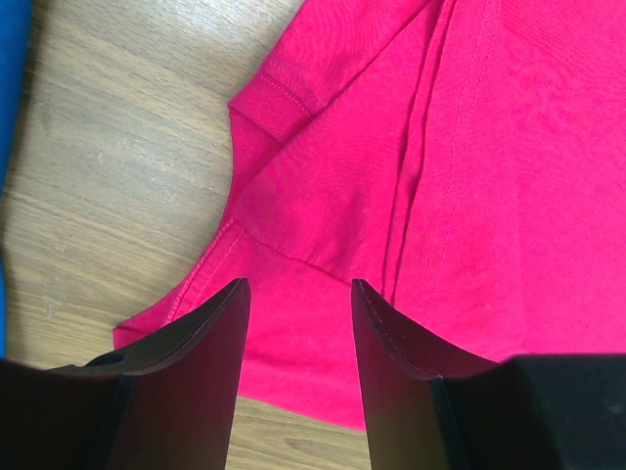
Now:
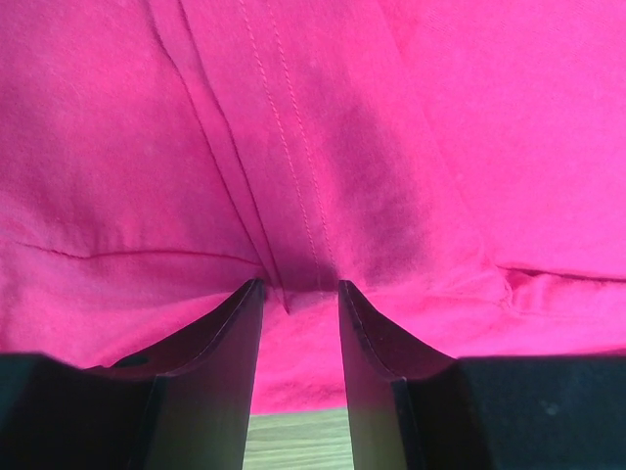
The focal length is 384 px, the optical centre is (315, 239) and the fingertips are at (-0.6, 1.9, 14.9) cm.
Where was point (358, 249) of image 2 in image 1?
[448, 312]
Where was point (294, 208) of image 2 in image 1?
[422, 271]
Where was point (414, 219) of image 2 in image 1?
[493, 301]
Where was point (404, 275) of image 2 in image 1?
[473, 337]
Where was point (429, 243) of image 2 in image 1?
[496, 319]
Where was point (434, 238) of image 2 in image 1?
[500, 317]
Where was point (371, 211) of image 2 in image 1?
[468, 288]
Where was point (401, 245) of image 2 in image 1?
[478, 316]
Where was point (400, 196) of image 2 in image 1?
[491, 283]
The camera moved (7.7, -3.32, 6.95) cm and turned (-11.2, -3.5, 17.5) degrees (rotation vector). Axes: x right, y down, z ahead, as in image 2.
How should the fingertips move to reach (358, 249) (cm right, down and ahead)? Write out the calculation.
In image 1: (448, 312)
Lens distortion: small
With the camera's turn undone = (448, 312) rotated by (11.2, 3.5, -17.5) degrees = (478, 191)
Parallax in x = 478 - 358 = 120 px
Pixels from centre = 478 - 315 = 163 px
Depth = (focal length * move right - pixels from centre * move ahead) / parallax = (384 * 7.7 - 163 * 6.95) / 120 = (2956.8 - 1132.85) / 120 = 1823.95 / 120 = 15.2 cm
Right of the camera = (x - centre x) * depth / focal length = (358 - 315) * 15.2 / 384 = 1.7 cm
Down from the camera = (y - centre y) * depth / focal length = (249 - 239) * 15.2 / 384 = 0.4 cm
From the fingertips = (right, down, depth) - fingertips = (1.7, 0.4, 15.2) - (-0.6, 1.9, 14.9) = (2.3, -1.5, 0.3) cm
Between the fingers? maybe
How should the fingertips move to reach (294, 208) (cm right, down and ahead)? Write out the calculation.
In image 1: (422, 271)
Lens distortion: small
With the camera's turn undone = (422, 271) rotated by (11.2, 3.5, -17.5) degrees = (442, 158)
Parallax in x = 442 - 294 = 148 px
Pixels from centre = 442 - 315 = 127 px
Depth = (focal length * move right - pixels from centre * move ahead) / parallax = (384 * 7.7 - 127 * 6.95) / 148 = (2956.8 - 882.65) / 148 = 2074.15 / 148 = 14.0 cm
Right of the camera = (x - centre x) * depth / focal length = (294 - 315) * 14.0 / 384 = -0.8 cm
Down from the camera = (y - centre y) * depth / focal length = (208 - 239) * 14.0 / 384 = -1.1 cm
From the fingertips = (right, down, depth) - fingertips = (-0.8, -1.1, 14.0) - (-0.6, 1.9, 14.9) = (-0.2, -3.0, -0.9) cm
Between the fingers? no
